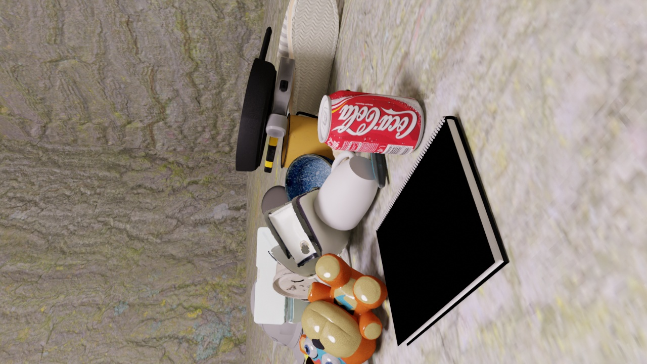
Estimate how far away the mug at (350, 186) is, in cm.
64.0
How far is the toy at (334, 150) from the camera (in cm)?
72.1
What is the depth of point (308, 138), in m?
0.801
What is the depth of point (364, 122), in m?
0.474
